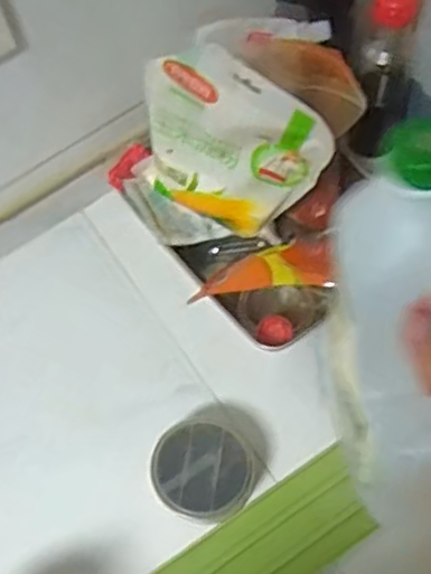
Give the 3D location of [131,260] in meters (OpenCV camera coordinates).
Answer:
(-0.085, -0.026, 0.747)

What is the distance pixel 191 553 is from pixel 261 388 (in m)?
0.163

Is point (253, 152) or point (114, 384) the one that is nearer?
point (253, 152)

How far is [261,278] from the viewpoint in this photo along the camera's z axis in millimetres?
606

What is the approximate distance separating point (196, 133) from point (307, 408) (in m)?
0.265

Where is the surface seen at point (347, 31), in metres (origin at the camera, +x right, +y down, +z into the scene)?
(0.120, -0.230, 0.687)

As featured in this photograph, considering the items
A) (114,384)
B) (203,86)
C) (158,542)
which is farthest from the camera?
(114,384)

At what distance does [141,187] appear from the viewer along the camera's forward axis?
0.716m

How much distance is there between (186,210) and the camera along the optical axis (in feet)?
2.371

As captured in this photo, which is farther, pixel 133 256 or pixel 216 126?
pixel 133 256

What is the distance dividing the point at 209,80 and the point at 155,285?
23.7 cm

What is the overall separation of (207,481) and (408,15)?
1.346 ft

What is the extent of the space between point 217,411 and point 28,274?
237 mm

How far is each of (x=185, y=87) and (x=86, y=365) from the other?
278mm

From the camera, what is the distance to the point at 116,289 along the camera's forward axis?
0.728 metres

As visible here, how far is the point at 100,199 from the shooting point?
777 mm

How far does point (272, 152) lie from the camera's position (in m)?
0.609

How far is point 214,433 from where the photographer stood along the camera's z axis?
607 mm

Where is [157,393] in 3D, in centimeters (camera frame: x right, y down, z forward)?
(-5.4, 10.0, 68.4)

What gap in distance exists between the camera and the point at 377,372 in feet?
1.348

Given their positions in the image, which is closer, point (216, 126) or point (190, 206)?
point (216, 126)

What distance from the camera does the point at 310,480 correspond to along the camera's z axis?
2.073 feet

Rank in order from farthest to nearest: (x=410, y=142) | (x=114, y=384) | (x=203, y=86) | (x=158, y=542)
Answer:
(x=114, y=384) > (x=158, y=542) > (x=203, y=86) > (x=410, y=142)
